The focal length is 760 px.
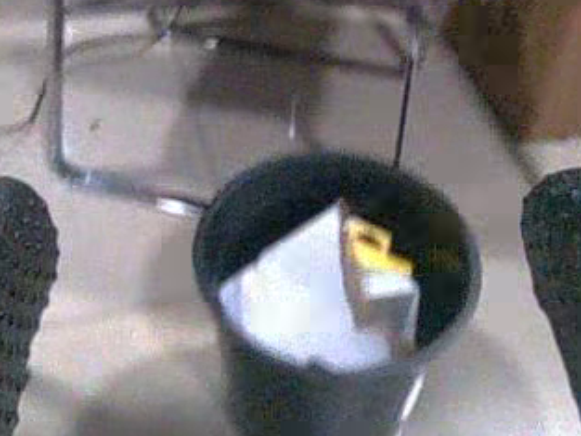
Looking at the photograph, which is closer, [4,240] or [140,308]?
[4,240]

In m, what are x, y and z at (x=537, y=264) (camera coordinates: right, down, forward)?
(0.036, 0.007, 0.115)

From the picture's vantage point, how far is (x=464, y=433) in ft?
2.786

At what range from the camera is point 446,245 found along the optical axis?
0.732m

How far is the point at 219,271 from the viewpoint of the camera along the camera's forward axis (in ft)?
2.472

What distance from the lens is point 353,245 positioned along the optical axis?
76.4cm

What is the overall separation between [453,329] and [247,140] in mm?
543

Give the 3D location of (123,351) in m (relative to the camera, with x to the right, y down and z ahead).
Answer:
(-0.196, 0.156, 0.893)

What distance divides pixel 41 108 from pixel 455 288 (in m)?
0.722

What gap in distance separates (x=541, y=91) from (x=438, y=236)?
415 millimetres

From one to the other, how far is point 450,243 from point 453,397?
0.751 feet

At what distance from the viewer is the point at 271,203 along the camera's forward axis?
2.536ft

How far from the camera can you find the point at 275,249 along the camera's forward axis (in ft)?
2.455

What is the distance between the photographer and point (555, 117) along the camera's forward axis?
3.580ft

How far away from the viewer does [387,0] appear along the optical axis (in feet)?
2.314

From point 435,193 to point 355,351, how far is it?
0.169 m

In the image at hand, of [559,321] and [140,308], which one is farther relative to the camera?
[140,308]

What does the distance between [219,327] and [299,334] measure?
8.1cm

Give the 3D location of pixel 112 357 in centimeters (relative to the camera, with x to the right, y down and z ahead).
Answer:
(-20.8, 16.1, 88.7)

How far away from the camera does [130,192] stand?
1.034 metres
